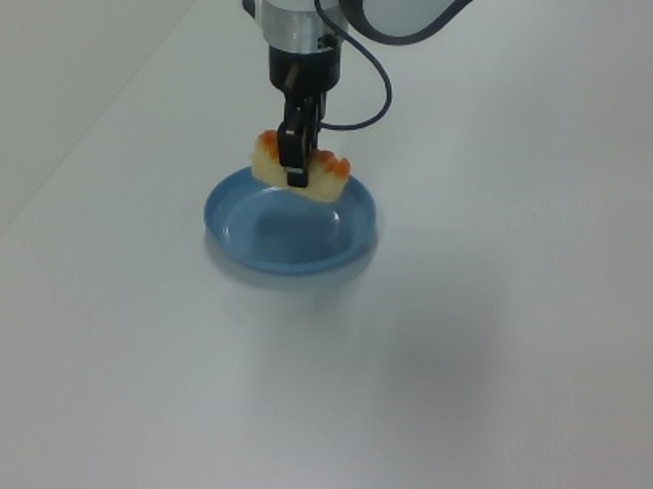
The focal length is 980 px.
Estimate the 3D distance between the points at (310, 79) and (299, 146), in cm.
7.0
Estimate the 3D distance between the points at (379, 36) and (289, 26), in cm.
11.9
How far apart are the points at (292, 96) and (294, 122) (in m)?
0.026
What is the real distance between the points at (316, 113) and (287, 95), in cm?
4.3
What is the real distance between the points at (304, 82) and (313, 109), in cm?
4.7
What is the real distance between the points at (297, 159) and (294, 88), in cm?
7.6
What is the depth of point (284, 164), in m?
1.036
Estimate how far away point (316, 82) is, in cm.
98.9
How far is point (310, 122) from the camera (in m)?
1.031
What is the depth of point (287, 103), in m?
1.009
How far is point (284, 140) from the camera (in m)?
1.002
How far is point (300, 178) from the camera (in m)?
1.065
